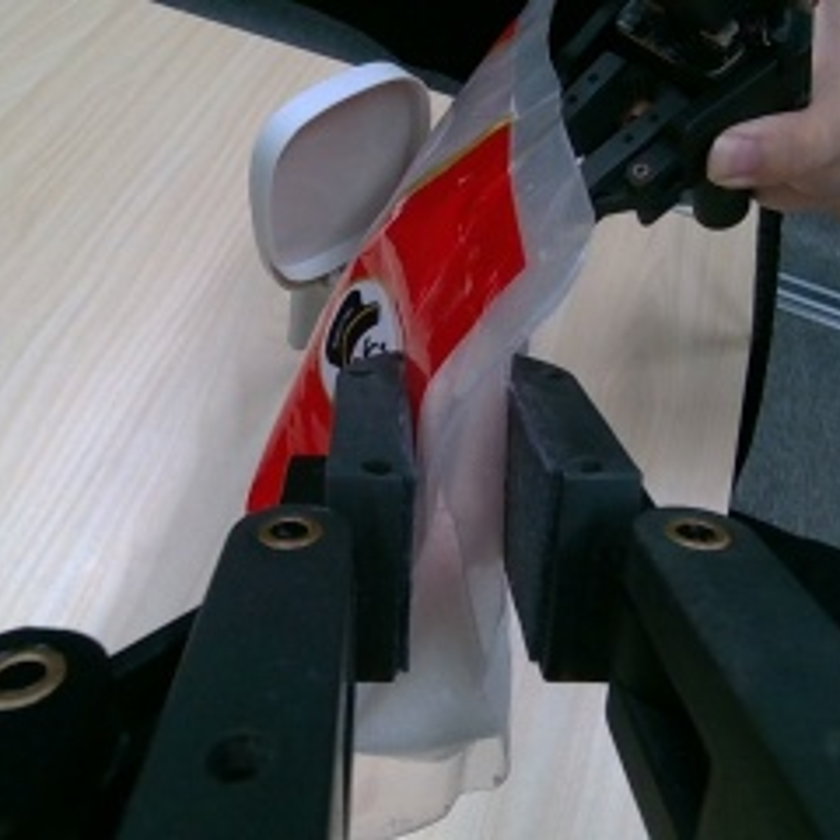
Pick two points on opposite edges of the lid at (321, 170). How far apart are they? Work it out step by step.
Actual span: about 8.0 cm
Edge pixels: (266, 264), (386, 63)
Span in the image = sqrt((386 - 266)^2 + (264 - 63)^2) = 234 px
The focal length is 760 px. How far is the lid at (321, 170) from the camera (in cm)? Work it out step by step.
Depth = focal length * actual span / span in the image = 760 * 8.0 / 234 = 26.0 cm
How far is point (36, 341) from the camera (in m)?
0.40
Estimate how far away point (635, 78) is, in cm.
25.6
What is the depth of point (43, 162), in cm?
45.9
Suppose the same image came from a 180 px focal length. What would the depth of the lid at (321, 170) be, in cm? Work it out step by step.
Depth = focal length * actual span / span in the image = 180 * 8.0 / 234 = 6.2 cm
